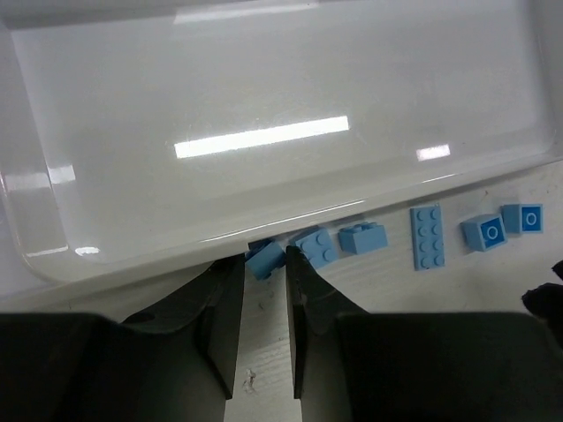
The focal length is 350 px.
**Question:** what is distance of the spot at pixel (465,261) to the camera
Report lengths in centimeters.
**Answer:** 18.3 centimeters.

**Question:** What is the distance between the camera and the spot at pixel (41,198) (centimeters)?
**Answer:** 13.1 centimeters.

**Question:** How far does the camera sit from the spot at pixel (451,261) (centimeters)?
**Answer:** 18.0 centimeters.

